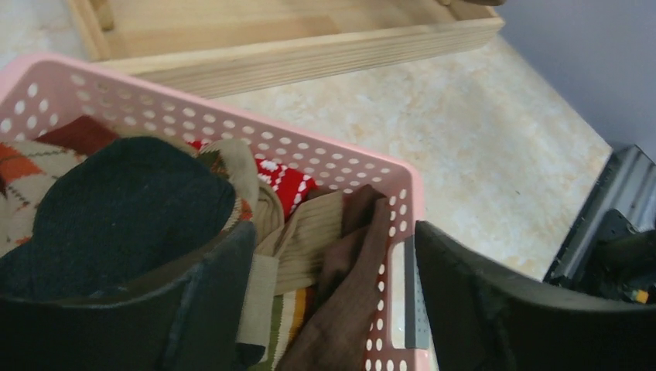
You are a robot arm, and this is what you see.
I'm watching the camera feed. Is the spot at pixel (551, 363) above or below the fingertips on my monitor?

Below

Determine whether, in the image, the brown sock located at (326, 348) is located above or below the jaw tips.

Below

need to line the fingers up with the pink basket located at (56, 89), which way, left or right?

Left

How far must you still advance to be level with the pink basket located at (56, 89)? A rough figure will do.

Approx. 12 centimeters

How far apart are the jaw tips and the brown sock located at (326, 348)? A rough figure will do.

Approx. 14 centimeters

